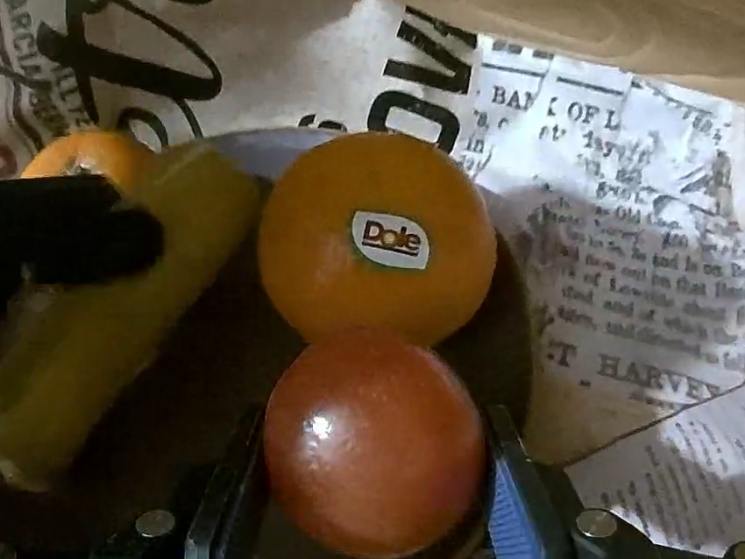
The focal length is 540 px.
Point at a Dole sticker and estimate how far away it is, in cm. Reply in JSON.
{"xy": [378, 237], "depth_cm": 12.7}
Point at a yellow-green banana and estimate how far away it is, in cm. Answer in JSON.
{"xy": [106, 323], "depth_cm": 13.5}
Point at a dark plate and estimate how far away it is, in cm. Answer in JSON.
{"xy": [509, 341], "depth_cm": 15.2}
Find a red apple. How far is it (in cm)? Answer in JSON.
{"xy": [375, 442], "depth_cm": 8.9}
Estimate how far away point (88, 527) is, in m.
0.14
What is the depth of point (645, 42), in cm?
20.2
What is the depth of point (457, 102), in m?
0.23
